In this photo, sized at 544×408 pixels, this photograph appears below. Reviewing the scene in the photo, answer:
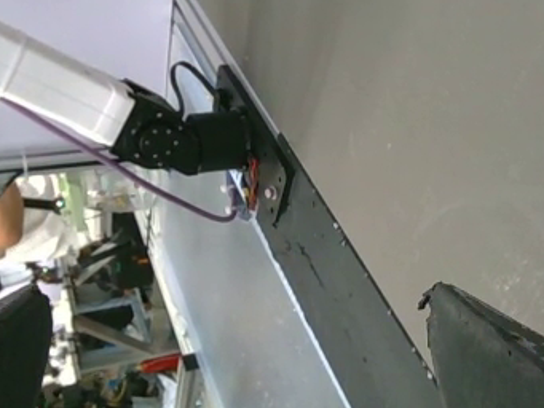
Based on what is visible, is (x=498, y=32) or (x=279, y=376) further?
(x=279, y=376)

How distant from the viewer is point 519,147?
330mm

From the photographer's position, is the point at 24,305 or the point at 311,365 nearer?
the point at 24,305

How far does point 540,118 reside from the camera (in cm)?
31.5

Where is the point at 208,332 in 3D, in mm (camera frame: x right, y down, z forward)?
(-97, 195, 946)

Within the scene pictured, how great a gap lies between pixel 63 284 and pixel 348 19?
2949 millimetres

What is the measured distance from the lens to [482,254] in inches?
14.42

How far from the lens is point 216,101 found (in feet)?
2.388

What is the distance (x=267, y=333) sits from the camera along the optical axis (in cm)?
71.1

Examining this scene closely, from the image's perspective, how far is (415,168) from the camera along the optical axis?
0.414 metres

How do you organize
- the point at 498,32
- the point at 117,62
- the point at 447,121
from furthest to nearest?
the point at 117,62, the point at 447,121, the point at 498,32

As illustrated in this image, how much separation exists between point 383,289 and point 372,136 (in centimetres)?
11.5

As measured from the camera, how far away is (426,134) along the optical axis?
0.399 metres

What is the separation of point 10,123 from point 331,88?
60.3cm

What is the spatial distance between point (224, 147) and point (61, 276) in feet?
8.935

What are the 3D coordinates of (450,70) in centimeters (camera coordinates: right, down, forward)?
(10.5, -7.8, 37.1)

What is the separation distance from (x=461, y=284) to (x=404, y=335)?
8.1 cm

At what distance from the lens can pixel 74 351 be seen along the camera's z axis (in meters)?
3.542

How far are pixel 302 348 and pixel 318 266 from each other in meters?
0.105

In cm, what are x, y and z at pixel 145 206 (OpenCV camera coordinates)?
(-25.1, 0.5, 123.7)

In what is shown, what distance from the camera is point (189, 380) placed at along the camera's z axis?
100.6 cm

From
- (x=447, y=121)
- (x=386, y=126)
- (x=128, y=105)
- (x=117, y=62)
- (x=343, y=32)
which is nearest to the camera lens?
(x=447, y=121)
